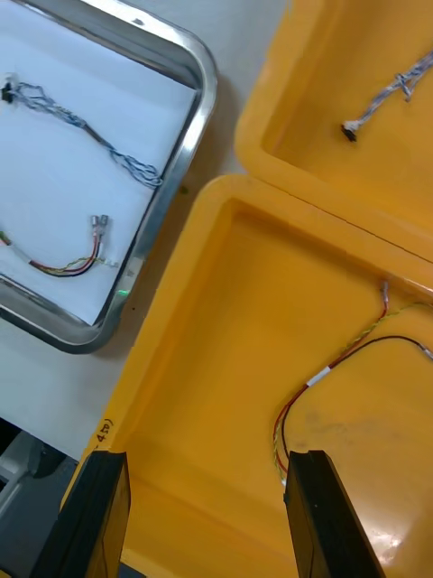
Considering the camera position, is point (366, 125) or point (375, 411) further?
point (375, 411)

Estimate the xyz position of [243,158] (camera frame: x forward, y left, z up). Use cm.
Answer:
(21.1, -2.0, 7.7)

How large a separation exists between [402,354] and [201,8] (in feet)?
0.997

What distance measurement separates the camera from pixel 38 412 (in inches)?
13.85

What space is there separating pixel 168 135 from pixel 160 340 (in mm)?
160

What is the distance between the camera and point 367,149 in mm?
257

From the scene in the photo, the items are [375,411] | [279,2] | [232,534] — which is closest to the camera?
[279,2]

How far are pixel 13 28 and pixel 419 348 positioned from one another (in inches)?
16.12

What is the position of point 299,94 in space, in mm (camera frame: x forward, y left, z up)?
(257, -66, 141)

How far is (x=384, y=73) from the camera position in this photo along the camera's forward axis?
24.6cm

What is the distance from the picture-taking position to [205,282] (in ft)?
0.969

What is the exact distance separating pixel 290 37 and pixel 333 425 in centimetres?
28.2

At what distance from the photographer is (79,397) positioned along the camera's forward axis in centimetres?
34.0

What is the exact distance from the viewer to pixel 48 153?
297 mm

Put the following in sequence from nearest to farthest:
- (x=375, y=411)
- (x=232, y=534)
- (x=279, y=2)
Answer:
(x=279, y=2), (x=375, y=411), (x=232, y=534)

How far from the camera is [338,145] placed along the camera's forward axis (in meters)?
0.260

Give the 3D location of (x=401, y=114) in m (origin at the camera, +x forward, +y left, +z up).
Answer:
(0.249, -0.137, 0.123)

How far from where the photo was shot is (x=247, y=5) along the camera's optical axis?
0.255 metres

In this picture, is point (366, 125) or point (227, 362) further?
point (227, 362)

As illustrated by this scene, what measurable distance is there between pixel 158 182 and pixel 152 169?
12mm

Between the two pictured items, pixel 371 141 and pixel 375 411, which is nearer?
pixel 371 141

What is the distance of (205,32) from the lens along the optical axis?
262 mm

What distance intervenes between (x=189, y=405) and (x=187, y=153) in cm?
21.0
